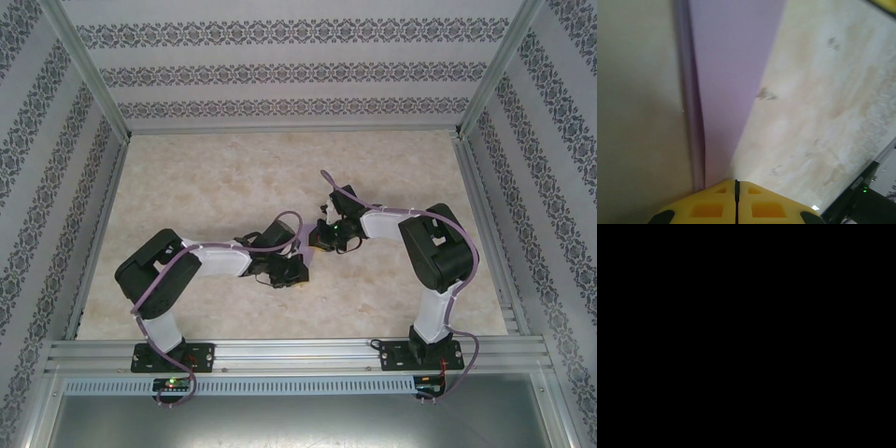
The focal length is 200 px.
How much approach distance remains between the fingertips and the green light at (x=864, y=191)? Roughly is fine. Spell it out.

One hundred sixty-seven millimetres.

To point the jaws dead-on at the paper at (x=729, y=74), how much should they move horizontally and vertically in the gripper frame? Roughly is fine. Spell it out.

Three millimetres left; fifty-six millimetres up.

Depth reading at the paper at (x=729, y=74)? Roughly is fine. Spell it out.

Sixty-eight millimetres.

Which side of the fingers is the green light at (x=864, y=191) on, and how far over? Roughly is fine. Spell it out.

Two hundred eleven millimetres right.

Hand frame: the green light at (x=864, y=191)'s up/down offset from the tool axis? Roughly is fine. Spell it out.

One hundred seventy-five millimetres down.

